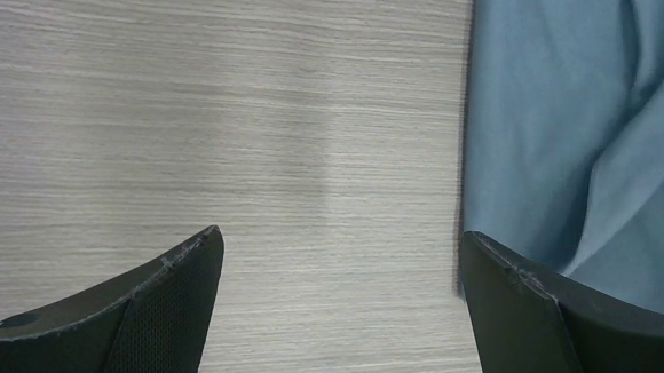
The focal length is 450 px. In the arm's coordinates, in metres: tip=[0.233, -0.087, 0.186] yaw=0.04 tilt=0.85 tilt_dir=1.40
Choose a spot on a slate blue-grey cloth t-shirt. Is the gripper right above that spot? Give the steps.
Slate blue-grey cloth t-shirt: pixel (597, 57)
Where the gripper would land: (290, 196)
Gap right in the picture ≈ 0.251 m
Gap up in the picture ≈ 0.108 m
Picture right, in the arm's axes = (cos(yaw), sin(yaw)) = (cos(0.04), sin(0.04)) = (0.999, 0.040)
Picture up, in the arm's axes = (-sin(yaw), cos(yaw)) = (-0.040, 0.999)
Move = gap right * picture right + gap up * picture up = 0.251 * (0.999, 0.040) + 0.108 * (-0.040, 0.999) = (0.246, 0.118) m
New position = tip + move = (0.233, -0.087) + (0.246, 0.118) = (0.479, 0.031) m
Distance to move = sqrt(0.246^2 + 0.118^2) = 0.273 m
Lined up (within 0.02 m)? 0.273 >= 0.02, so no
